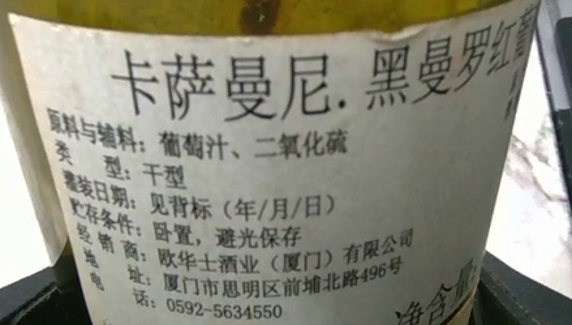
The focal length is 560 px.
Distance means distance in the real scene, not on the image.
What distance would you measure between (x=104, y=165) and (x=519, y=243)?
313mm

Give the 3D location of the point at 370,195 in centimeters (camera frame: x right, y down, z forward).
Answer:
(0.9, 0.4, 6.0)

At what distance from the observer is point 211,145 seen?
0.056 meters

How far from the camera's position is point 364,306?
0.225ft

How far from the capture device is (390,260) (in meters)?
0.066

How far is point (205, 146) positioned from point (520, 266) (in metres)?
0.306

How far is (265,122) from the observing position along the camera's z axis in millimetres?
54

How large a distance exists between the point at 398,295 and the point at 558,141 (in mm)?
342

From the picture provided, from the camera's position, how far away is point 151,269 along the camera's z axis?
65 millimetres

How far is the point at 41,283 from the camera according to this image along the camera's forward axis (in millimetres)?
103

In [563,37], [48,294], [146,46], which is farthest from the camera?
[563,37]

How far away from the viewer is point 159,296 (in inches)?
2.65

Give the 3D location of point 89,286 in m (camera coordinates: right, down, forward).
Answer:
(-0.026, 0.016, 0.075)

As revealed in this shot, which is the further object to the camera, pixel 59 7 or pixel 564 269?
pixel 564 269

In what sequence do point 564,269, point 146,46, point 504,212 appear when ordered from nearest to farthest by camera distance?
point 146,46 < point 564,269 < point 504,212

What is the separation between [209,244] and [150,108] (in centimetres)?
1.6

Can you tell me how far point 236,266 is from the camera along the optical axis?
0.063 metres

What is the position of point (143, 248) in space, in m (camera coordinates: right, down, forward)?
(-0.016, 0.010, 0.064)

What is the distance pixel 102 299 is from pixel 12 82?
0.029 metres

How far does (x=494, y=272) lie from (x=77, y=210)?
0.077 m

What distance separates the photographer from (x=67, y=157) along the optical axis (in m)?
0.062

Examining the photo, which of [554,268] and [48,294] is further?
[554,268]

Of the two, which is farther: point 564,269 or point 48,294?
point 564,269
